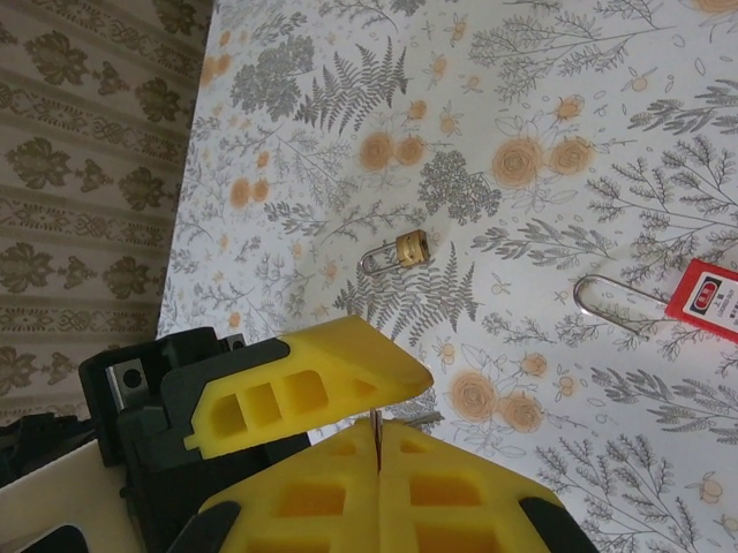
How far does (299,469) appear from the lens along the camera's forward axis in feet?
0.24

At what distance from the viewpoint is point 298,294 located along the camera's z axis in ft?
1.65

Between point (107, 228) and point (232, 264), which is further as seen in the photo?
point (107, 228)

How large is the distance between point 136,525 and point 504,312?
0.29 meters

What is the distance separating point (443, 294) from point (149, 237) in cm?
54.1

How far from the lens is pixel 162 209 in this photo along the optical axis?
0.73m

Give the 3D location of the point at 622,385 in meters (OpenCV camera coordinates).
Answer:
(0.172, 0.075, 0.307)

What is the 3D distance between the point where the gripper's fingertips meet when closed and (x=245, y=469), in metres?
0.08

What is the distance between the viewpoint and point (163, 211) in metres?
0.73

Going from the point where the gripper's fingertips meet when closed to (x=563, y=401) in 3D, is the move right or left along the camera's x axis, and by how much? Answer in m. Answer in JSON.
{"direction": "right", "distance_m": 0.139}

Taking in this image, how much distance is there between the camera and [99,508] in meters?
0.13

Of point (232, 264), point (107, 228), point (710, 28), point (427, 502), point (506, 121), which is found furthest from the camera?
point (107, 228)

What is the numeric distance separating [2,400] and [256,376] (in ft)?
2.25

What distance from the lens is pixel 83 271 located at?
655mm

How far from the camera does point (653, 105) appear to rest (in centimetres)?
31.1

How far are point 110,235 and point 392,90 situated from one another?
1.612 feet

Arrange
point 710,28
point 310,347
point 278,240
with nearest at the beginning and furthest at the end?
point 310,347 < point 710,28 < point 278,240

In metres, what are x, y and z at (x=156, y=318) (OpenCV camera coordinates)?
(-0.363, 0.071, 0.751)

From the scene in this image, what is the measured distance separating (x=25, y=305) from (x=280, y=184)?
39.8 centimetres

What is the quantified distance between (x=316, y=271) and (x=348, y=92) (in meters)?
0.20

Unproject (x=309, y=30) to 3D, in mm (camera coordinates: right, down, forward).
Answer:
(-75, -292, 532)

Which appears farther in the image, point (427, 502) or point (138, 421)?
point (138, 421)

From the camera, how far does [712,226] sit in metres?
0.28

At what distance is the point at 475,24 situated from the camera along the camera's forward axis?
0.40 metres

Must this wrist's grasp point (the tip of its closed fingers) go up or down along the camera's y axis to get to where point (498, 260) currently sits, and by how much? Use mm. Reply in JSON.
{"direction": "up", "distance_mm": 48}

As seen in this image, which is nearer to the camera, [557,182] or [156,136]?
[557,182]

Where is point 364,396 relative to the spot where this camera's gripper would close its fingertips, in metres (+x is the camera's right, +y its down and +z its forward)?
(-0.003, -0.005, 0.020)
